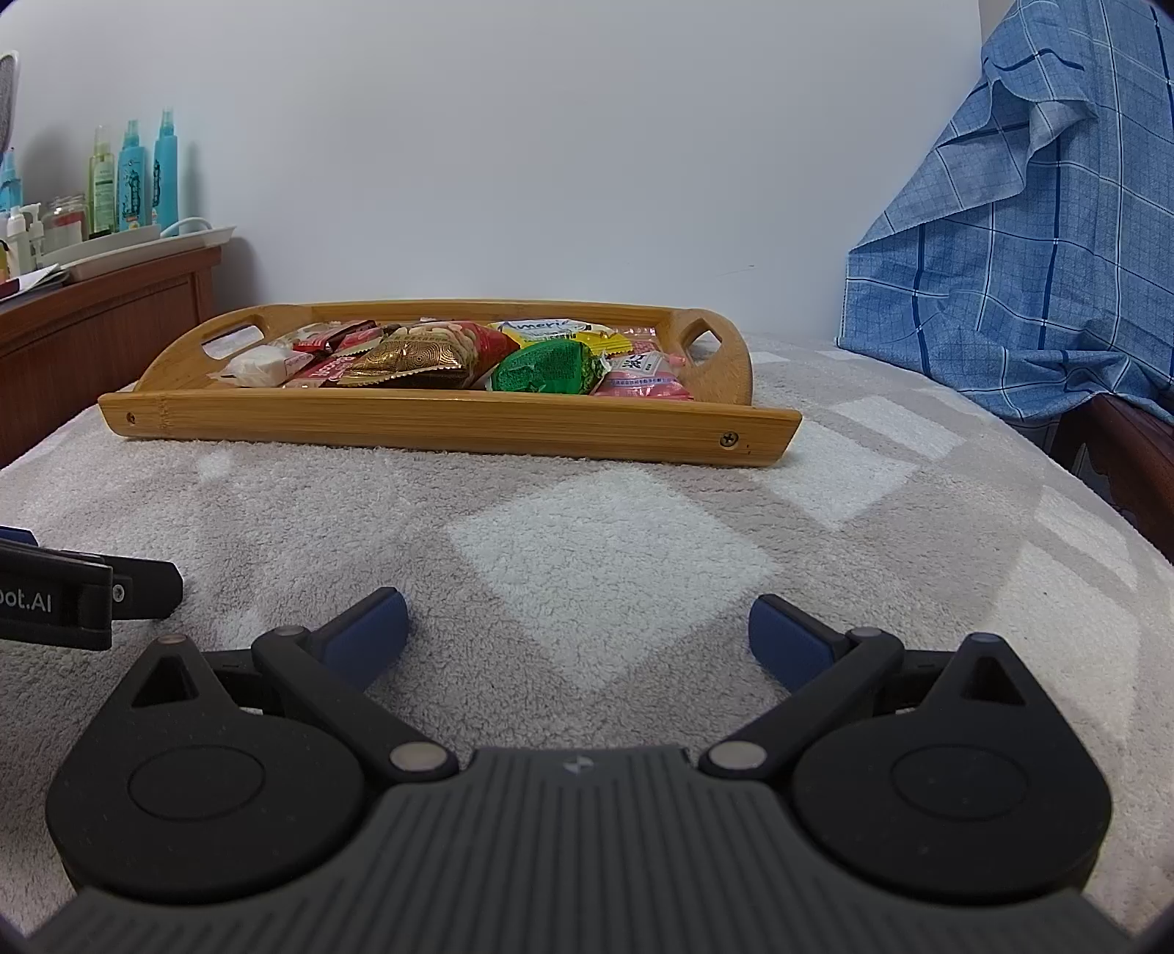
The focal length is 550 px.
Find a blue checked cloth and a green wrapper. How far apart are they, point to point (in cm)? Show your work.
Blue checked cloth: pixel (1027, 244), depth ≈ 47.9 cm
Green wrapper: pixel (547, 370), depth ≈ 24.6 cm
Offset in the image plane ≈ 63.3 cm
Depth offset = 47.9 - 24.6 = 23.3 cm
Total distance = sqrt(offset in the image plane^2 + depth offset^2) = sqrt(63.3^2 + 23.3^2) = 67.5 cm
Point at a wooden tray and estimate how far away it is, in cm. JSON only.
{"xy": [442, 426], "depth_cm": 22.8}
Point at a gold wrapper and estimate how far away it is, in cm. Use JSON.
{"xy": [406, 362], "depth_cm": 23.7}
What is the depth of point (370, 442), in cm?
23.3
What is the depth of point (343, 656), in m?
0.094
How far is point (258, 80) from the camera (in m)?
0.506
